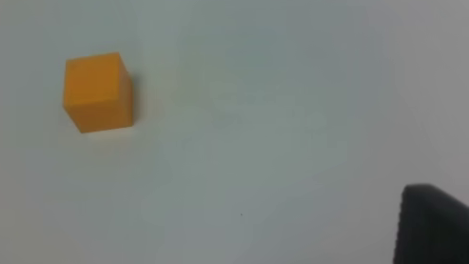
[request] Is it a move to the right to line the TCP up with the orange cube?
[A] Yes [B] No
[reply] B
[request] Ignoring left-right and up-down, how far ahead of the fingers along the gripper's pointing direction is the orange cube?
[A] 10.7 centimetres [B] 2.6 centimetres [C] 5.3 centimetres [D] 21.7 centimetres
[reply] D
